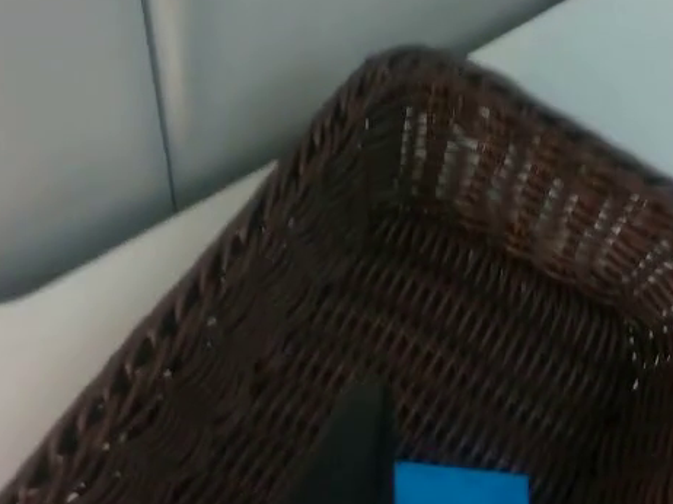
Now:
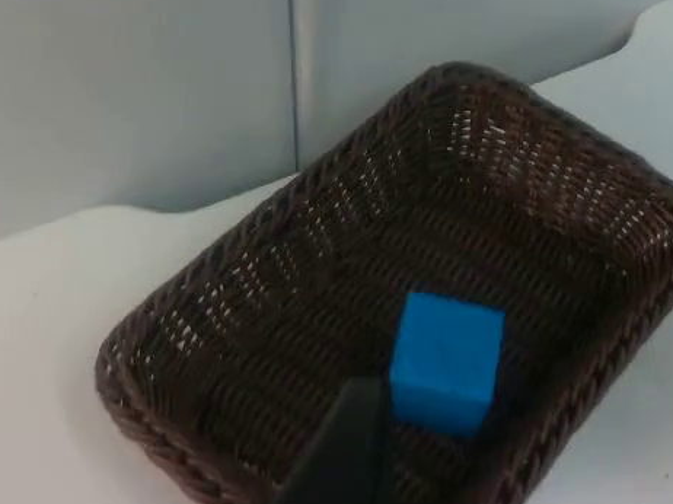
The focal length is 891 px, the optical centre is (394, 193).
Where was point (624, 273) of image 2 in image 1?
[651, 334]
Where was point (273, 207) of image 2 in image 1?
[152, 334]
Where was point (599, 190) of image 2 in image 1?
[616, 226]
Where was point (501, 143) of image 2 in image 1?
[473, 161]
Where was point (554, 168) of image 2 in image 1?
[550, 196]
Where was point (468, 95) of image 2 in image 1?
[423, 95]
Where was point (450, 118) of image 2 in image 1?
[399, 130]
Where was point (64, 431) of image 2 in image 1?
out of view
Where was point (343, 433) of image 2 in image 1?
on the gripper
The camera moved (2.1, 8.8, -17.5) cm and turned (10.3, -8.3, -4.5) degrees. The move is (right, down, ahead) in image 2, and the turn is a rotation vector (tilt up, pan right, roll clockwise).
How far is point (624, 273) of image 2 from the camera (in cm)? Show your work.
Match in image 1: (651, 334)
Lens distortion: small
Without the rotation = (651, 334) rotated by (-10.3, 8.3, 4.5) degrees = (795, 546)
Disparity in y = 546 - 273 = 273 px
Pixels from centre = 546 - 193 = 353 px
Depth = (focal length · move down - pixels from centre · move ahead) / disparity = (891 · 8.8 - 353 · (-17.5)) / 273 = (7840.8 - (-6177.5)) / 273 = 14018.3 / 273 = 51.3 cm
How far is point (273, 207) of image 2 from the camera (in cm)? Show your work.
Match in image 1: (152, 334)
Lens distortion: small
Without the rotation = (152, 334) rotated by (-10.3, 8.3, 4.5) degrees = (262, 483)
Disparity in y = 483 - 207 = 276 px
Pixels from centre = 483 - 193 = 290 px
Depth = (focal length · move down - pixels from centre · move ahead) / disparity = (891 · 8.8 - 290 · (-17.5)) / 276 = (7840.8 - (-5075)) / 276 = 12915.8 / 276 = 46.8 cm
